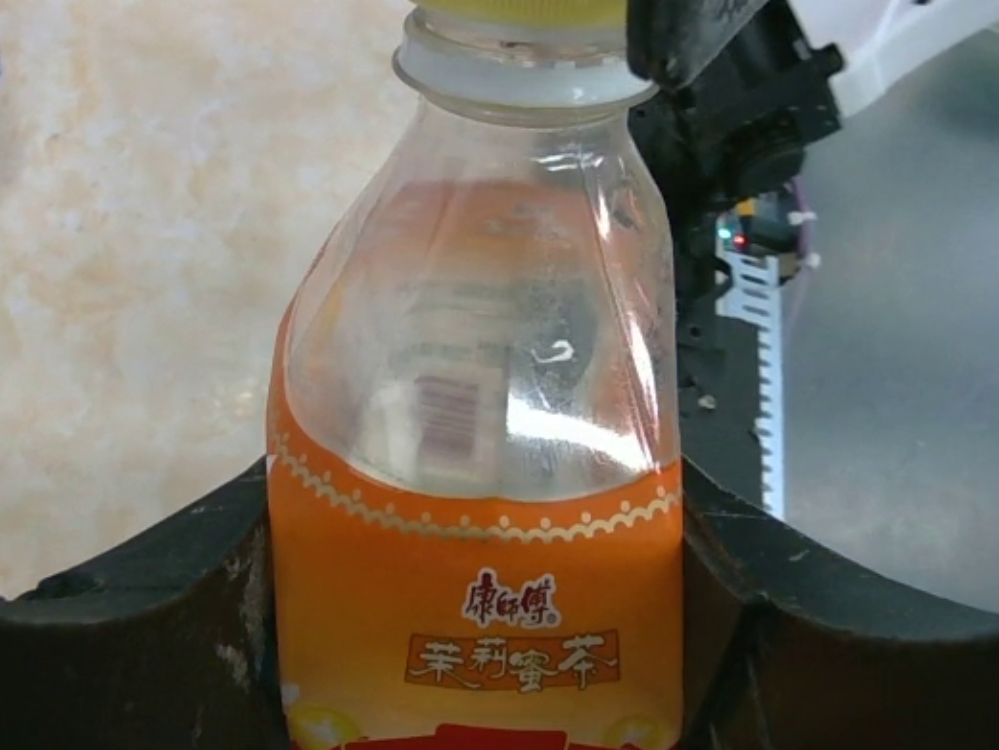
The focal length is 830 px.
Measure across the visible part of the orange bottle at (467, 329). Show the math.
True size ~ 4.9 cm
Edge pixels: (280, 329), (673, 329)
Apparent size = 673 - 280 = 393 px
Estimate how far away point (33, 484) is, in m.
0.351
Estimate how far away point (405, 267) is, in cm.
9.5
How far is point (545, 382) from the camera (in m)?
0.092
